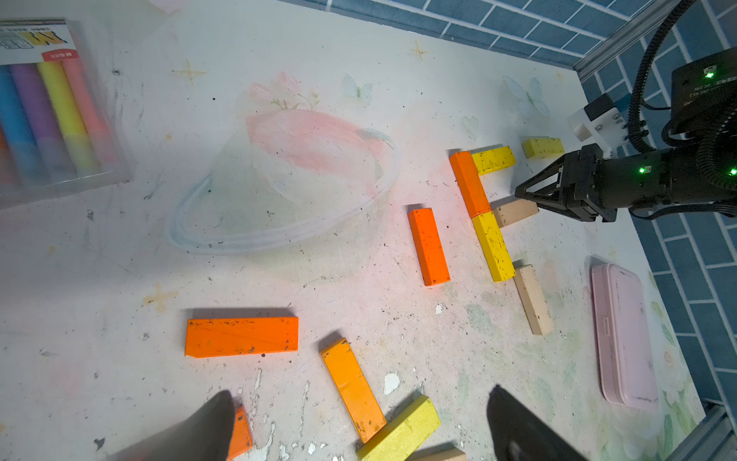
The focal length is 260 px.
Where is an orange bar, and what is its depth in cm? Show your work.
Location: (364, 410)
Endpoints: (341, 396), (367, 383)
Span in the image = √((367 - 341)² + (396 - 383)²) = 29 px
True span ≈ 2.7 cm
Distance from the camera = focal length × true span / span in the image = 260 × 2.7 / 29 = 24.2 cm
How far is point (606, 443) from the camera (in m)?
0.373
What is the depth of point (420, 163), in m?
0.354
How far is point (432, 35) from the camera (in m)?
0.446
